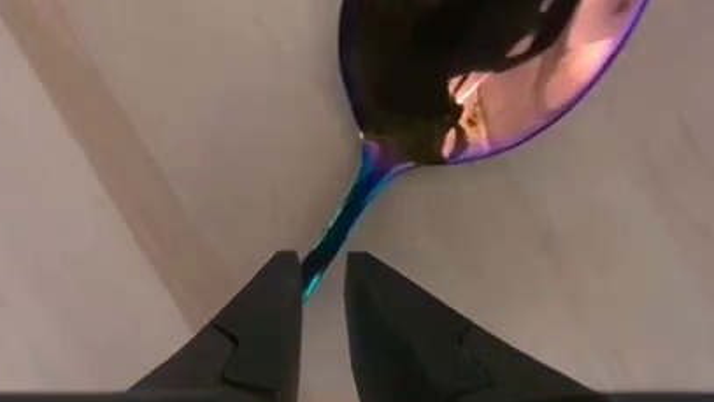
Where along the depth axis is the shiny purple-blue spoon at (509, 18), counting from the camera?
9.3 centimetres, roughly.

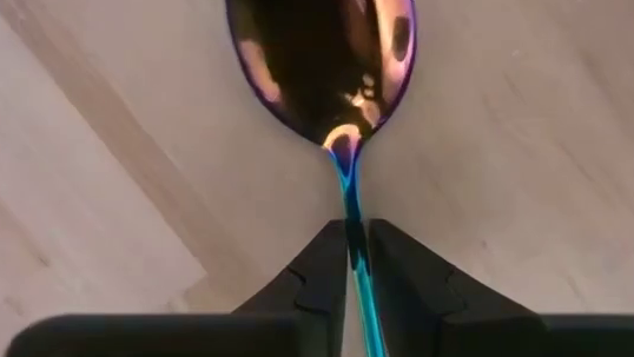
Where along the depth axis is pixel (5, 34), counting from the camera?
10.9 centimetres, roughly.

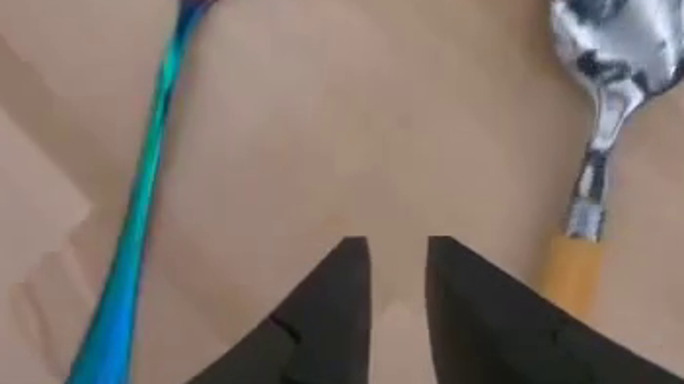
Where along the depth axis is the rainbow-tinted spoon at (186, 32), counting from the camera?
17.5 centimetres, roughly.

